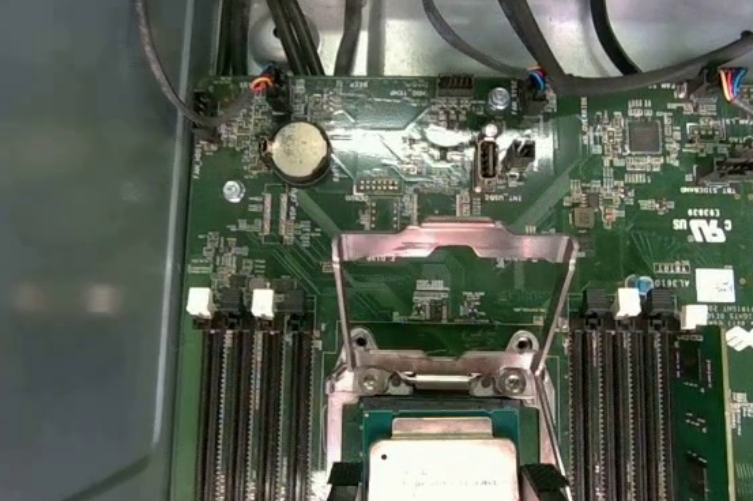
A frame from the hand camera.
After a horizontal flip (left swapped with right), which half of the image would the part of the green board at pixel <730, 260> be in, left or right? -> left
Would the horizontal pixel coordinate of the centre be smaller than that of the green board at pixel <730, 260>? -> yes
